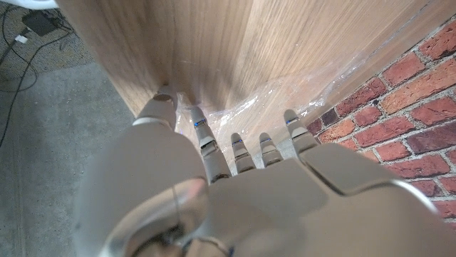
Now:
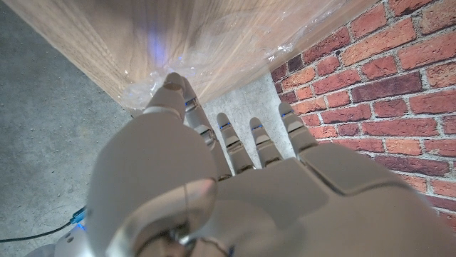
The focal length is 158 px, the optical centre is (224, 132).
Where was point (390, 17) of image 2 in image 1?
[427, 61]
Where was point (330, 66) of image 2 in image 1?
[370, 116]
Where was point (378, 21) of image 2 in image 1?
[414, 66]
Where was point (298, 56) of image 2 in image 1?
[332, 109]
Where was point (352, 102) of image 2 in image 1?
[413, 153]
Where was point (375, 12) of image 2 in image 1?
[407, 60]
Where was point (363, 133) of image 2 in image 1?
[448, 193]
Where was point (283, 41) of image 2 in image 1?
[313, 97]
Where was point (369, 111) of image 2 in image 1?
[444, 163]
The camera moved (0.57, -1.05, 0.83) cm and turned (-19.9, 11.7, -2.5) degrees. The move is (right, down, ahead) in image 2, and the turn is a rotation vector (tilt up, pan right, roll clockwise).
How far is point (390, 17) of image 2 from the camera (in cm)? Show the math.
Same point in image 1: (427, 61)
Lens distortion: small, but non-square pixels can throw off triangulation
Depth by eye: about 45.8 cm
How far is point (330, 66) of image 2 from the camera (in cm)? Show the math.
Same point in image 1: (370, 116)
Lens distortion: small, but non-square pixels can throw off triangulation
Depth by eye: about 64.2 cm
